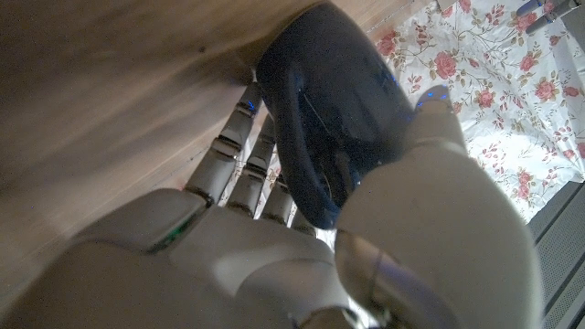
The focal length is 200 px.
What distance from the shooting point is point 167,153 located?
18.2 centimetres

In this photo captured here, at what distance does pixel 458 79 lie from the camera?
64.5cm

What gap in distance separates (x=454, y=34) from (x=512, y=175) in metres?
0.506

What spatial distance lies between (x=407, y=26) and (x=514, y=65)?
1.400ft

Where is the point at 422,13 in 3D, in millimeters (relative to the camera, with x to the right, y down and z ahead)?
(407, -471, 657)

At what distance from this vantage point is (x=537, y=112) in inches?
28.91

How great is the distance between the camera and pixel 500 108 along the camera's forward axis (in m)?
0.676

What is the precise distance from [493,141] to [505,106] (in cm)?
11.9

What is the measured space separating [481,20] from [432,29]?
202mm

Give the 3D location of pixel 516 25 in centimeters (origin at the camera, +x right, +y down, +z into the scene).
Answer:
(74.9, -45.9, 69.4)

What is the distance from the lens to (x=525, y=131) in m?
0.702

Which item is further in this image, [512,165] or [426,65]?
[512,165]

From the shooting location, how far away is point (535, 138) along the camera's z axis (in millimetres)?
711

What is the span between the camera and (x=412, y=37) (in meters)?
0.641

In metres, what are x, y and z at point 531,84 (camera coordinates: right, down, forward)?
(0.837, -0.286, 0.727)

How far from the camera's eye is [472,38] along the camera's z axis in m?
0.698

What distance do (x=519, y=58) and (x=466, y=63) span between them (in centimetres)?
23.4

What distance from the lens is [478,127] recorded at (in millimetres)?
655

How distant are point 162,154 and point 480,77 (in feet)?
2.988
